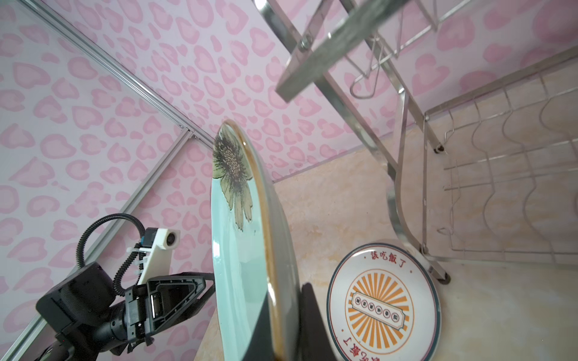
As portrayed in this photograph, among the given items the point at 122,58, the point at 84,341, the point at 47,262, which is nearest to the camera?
the point at 84,341

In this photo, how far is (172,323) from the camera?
281mm

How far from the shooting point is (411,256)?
31.0 centimetres

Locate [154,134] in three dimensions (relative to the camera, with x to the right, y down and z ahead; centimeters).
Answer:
(-49.2, -16.3, 75.0)

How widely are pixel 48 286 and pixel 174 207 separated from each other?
1.140 feet

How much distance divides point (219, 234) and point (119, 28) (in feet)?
2.46

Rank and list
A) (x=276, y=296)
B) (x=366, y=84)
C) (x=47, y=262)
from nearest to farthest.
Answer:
1. (x=276, y=296)
2. (x=366, y=84)
3. (x=47, y=262)

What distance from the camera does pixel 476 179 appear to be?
31.9 cm

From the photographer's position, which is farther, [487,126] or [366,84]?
[366,84]

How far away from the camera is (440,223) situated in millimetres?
324

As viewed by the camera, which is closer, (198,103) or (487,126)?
(487,126)

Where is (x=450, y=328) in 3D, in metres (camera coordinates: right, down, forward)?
(0.202, 0.171, 0.250)

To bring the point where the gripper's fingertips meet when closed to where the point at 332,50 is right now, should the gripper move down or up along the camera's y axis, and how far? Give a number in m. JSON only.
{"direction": "up", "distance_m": 0.112}

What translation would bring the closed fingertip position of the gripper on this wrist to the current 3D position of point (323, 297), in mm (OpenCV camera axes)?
(74, 168, 314)

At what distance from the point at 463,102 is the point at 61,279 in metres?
0.99

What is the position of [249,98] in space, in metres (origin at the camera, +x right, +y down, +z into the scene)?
(-0.118, -0.242, 0.631)

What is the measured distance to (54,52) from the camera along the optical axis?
2.045 feet

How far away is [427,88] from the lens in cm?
43.8

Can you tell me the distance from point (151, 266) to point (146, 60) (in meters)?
0.65

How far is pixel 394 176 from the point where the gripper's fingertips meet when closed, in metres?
0.21

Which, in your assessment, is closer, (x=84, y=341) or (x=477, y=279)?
(x=477, y=279)

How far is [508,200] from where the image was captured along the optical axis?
0.28 metres

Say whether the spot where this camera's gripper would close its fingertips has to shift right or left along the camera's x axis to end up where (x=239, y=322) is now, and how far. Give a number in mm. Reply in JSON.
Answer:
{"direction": "left", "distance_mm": 38}

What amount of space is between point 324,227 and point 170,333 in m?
0.61

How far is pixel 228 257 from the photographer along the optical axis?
0.19 meters

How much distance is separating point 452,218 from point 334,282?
0.22 meters

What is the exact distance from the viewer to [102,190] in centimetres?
63.4
